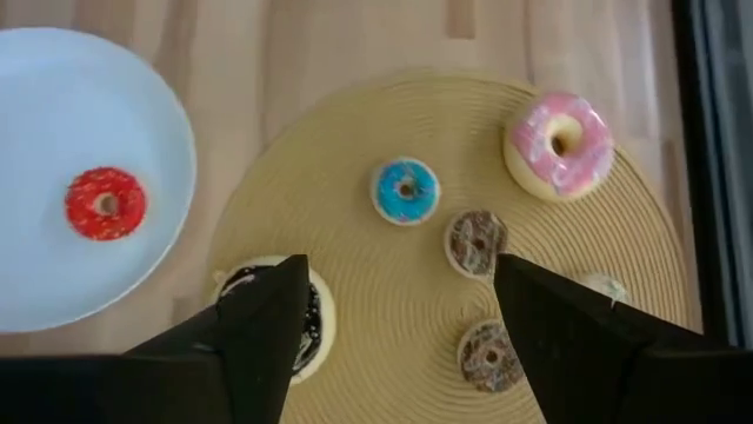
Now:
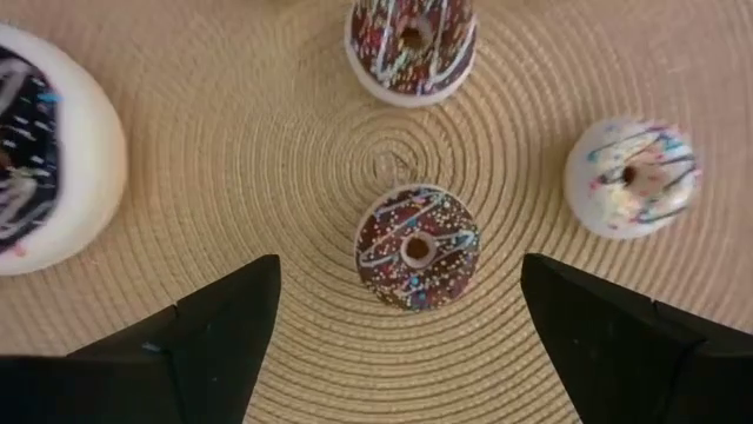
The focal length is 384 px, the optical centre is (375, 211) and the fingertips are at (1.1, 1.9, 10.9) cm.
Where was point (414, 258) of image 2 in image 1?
[490, 362]
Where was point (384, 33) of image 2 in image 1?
[468, 247]
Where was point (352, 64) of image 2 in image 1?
[451, 261]
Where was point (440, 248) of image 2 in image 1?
[505, 356]
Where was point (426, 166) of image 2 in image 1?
[489, 308]
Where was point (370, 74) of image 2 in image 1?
[462, 267]
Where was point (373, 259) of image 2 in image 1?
[472, 366]
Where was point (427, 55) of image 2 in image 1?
[489, 255]
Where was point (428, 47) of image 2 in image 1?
[488, 250]
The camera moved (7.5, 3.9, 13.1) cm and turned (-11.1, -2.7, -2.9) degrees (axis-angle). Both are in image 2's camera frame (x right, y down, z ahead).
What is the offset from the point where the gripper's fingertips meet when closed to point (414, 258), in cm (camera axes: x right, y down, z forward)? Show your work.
Same point in image 1: (490, 362)
Lens distortion: small
Without the rotation = (490, 362) rotated by (11.1, 2.7, 2.9) degrees = (497, 288)
Parallax in x = 497 − 414 = 83 px
Pixels from centre = 497 − 375 = 122 px
Depth = (focal length × move right − pixels from centre × move ahead) / parallax = (384 × 7.5 − 122 × 13.1) / 83 = (2880 − 1598.2) / 83 = 1281.8 / 83 = 15.4 cm
Right of the camera = (x − centre x) × depth / focal length = (414 − 375) × 15.4 / 384 = 1.6 cm
Down from the camera = (y − centre y) × depth / focal length = (258 − 211) × 15.4 / 384 = 1.9 cm
From the fingertips = (right, down, depth) − fingertips = (1.6, 1.9, 15.4) − (1.1, 1.9, 10.9) = (0.5, 0.0, 4.5) cm
Between the fingers? no
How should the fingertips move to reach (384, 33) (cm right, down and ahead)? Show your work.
Same point in image 1: (468, 247)
Lens distortion: small
Without the rotation = (468, 247) rotated by (11.1, 2.7, 2.9) degrees = (487, 178)
Parallax in y = 178 − 33 = 145 px
Pixels from centre = 178 − 211 = -33 px
Depth = (focal length × move down − pixels from centre × move ahead) / parallax = (384 × 3.9 − (-33) × 13.1) / 145 = (1497.6 − (-432.3)) / 145 = 1929.9 / 145 = 13.3 cm
Right of the camera = (x − centre x) × depth / focal length = (384 − 375) × 13.3 / 384 = 0.3 cm
Down from the camera = (y − centre y) × depth / focal length = (33 − 211) × 13.3 / 384 = -6.2 cm
From the fingertips = (right, down, depth) − fingertips = (0.3, -6.2, 13.3) − (1.1, 1.9, 10.9) = (-0.8, -8.1, 2.4) cm
Between the fingers? no
